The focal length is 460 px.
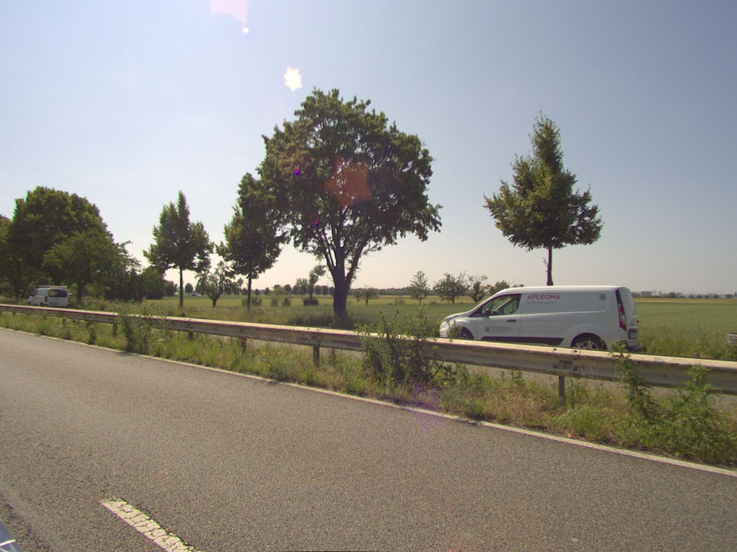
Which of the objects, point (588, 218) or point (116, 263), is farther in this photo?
point (116, 263)

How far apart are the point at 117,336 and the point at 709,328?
13953 millimetres

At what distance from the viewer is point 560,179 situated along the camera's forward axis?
65.4 ft

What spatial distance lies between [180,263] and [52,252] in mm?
18160

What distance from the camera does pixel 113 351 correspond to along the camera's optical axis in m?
10.2

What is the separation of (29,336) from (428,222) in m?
21.7

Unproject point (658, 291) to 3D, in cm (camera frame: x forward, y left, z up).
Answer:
(1014, -604, -32)

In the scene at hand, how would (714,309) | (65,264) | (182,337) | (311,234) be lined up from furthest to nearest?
1. (65,264)
2. (311,234)
3. (182,337)
4. (714,309)

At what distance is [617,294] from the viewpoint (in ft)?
34.7

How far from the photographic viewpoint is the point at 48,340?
1228cm

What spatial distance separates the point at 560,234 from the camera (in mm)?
19867

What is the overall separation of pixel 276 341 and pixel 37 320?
1204cm

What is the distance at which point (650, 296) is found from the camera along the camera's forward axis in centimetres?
1020

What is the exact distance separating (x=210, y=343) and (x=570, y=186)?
54.2 feet

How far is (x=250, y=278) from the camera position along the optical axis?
108ft

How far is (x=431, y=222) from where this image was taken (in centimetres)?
2928

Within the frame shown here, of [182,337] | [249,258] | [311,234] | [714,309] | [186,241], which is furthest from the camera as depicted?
[186,241]

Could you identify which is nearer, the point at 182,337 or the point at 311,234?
the point at 182,337

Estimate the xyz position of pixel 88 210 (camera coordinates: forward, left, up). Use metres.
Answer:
(55.81, 35.65, 8.08)

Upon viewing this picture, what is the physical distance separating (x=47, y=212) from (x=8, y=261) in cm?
1293

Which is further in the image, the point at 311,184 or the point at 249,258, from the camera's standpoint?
the point at 249,258

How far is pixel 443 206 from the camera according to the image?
29.2m

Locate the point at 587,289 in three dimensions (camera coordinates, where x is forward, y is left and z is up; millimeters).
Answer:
(10966, -4997, -290)
